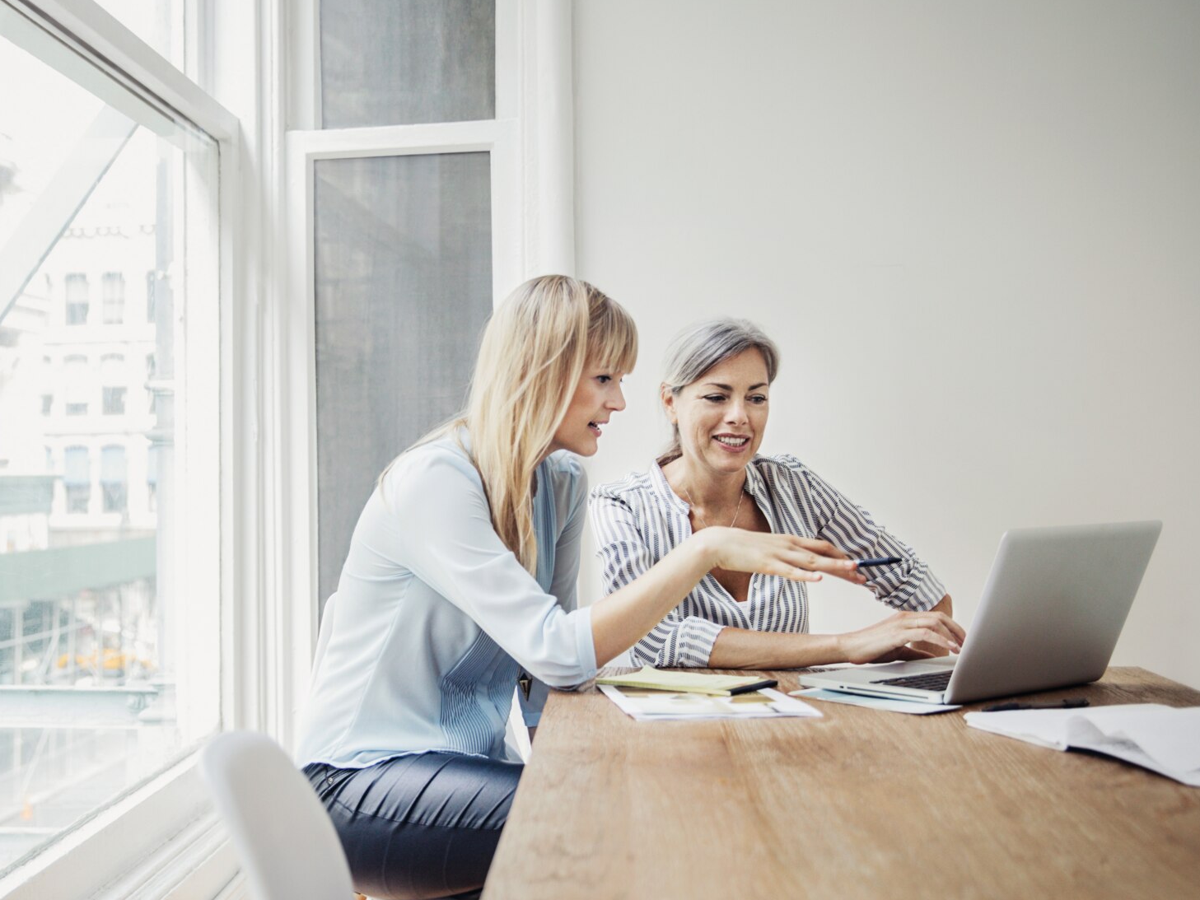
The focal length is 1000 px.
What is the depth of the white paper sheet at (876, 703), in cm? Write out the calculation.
Edges: (790, 692), (951, 711)
Actual size: about 22.5 cm
Apparent size = sqrt((951 - 790)^2 + (711 - 692)^2) = 162 px
Depth = focal length * actual size / apparent size = 1000 * 22.5 / 162 = 138.9 cm
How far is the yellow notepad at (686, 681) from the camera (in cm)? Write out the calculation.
Edges: (608, 676), (767, 687)
Actual size: about 24.3 cm
Apparent size = sqrt((767 - 608)^2 + (687 - 676)^2) = 159 px
Depth = focal length * actual size / apparent size = 1000 * 24.3 / 159 = 152.8 cm
